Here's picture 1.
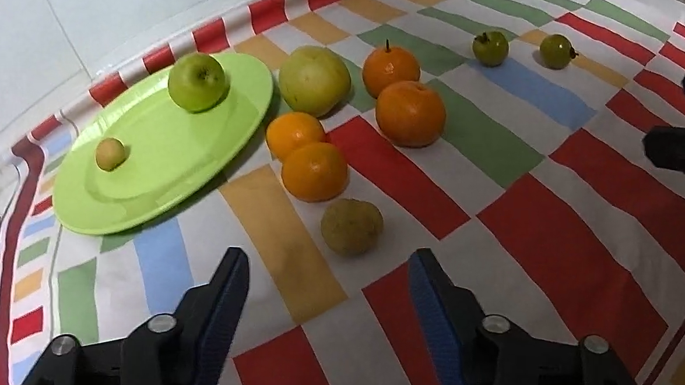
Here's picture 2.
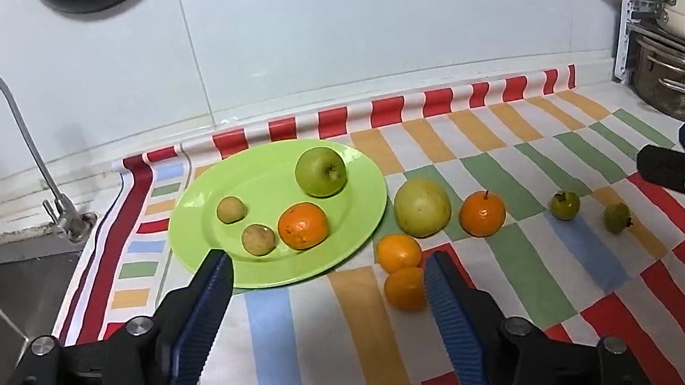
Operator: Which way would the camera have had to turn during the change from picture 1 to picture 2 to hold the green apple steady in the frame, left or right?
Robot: right
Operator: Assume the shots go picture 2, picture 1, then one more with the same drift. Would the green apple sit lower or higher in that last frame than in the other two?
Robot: higher
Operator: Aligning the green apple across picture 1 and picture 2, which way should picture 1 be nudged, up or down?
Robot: down
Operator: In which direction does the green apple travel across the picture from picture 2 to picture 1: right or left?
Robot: left
